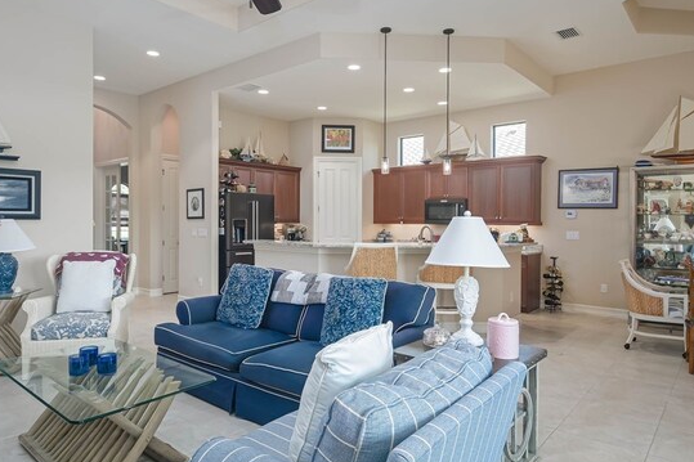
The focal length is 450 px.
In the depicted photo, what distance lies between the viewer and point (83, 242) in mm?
4728

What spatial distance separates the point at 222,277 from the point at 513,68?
15.5ft

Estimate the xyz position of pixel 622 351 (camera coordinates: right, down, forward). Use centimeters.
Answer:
(266, 117, 450)

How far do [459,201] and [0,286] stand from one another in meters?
6.01

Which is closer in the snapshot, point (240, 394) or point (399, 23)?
point (240, 394)

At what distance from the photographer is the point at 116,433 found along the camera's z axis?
89.1 inches

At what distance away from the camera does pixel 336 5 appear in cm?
432

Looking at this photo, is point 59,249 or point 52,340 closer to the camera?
point 52,340

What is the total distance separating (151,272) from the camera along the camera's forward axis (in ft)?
23.9

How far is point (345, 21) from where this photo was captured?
4.66 m

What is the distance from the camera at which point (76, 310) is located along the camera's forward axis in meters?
3.75

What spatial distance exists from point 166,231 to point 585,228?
6.43 meters

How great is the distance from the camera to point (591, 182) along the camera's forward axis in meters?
6.30

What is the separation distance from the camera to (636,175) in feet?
18.7

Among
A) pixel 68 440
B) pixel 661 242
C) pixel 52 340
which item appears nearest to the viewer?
pixel 68 440

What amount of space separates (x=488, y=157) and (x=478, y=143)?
373 mm

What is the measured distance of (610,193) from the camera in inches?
243

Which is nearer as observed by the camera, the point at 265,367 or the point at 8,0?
the point at 265,367

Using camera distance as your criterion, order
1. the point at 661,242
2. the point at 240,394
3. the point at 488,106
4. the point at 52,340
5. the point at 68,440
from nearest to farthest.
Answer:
1. the point at 68,440
2. the point at 240,394
3. the point at 52,340
4. the point at 661,242
5. the point at 488,106

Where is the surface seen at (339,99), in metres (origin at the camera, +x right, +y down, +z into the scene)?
(-0.12, -2.00, 6.79)

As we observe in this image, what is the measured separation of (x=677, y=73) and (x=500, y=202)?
8.76ft

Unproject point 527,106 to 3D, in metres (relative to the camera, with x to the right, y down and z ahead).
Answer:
(2.72, -1.89, 6.86)

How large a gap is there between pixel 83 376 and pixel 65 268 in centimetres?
201
